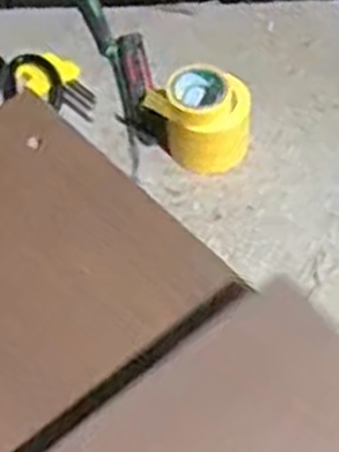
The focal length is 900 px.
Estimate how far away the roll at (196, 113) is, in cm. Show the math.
Edge pixels: (140, 105), (252, 105)
Actual span ≈ 9.0 cm
Span in pixels = 252 - 140 = 112 px
Distance = focal length * actual span / span in pixels = 900 * 9.0 / 112 = 72.3 cm
